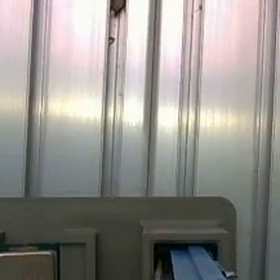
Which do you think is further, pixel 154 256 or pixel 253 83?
pixel 253 83

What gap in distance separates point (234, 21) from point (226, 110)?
4.7 centimetres

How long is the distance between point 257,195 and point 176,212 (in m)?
0.045

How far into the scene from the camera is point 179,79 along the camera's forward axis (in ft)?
0.894

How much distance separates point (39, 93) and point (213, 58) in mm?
94

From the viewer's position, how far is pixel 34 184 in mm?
270

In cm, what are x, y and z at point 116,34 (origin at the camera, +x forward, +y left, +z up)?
(28.1, 1.2, 5.6)

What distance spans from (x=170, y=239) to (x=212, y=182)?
5.2cm

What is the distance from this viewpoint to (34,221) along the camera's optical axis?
0.849ft

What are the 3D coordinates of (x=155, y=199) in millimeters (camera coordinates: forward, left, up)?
(259, -8, -30)

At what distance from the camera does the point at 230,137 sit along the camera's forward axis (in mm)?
269

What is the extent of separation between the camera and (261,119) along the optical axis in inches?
10.63

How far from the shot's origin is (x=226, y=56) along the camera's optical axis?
0.895ft

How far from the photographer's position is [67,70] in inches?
10.81

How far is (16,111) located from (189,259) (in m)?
0.132

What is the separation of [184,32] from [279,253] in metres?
0.127

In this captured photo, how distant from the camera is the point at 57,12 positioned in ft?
0.910

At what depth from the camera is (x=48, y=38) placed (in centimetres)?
27.8

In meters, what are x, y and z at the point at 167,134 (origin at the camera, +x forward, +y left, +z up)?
(0.270, -0.014, 0.002)
